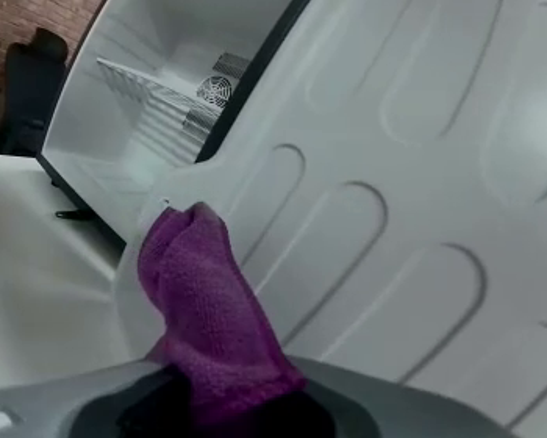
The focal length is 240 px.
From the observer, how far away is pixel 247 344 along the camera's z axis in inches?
3.31

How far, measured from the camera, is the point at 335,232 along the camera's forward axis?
0.13m

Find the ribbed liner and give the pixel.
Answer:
(457,152)

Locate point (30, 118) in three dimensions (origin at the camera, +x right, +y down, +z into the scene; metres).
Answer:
(-1.323, -0.613, 0.852)

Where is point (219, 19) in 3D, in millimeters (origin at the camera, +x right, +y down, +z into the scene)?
(-87, -390, 379)

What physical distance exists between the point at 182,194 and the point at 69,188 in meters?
0.31

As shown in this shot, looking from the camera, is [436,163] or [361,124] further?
[361,124]

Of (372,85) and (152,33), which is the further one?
(152,33)

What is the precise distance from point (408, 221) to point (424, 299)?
38 millimetres

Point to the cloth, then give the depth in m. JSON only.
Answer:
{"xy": [207, 308], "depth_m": 0.089}

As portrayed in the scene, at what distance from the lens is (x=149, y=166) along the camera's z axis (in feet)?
1.59

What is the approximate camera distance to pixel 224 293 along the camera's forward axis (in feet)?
0.30

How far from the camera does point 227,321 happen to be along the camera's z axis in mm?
87

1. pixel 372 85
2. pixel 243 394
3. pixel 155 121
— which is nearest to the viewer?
pixel 243 394

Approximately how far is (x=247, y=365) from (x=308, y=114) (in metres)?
0.15

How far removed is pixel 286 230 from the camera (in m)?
0.15

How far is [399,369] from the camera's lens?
9.9cm

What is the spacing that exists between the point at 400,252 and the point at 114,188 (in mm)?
441

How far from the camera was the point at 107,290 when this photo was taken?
237mm
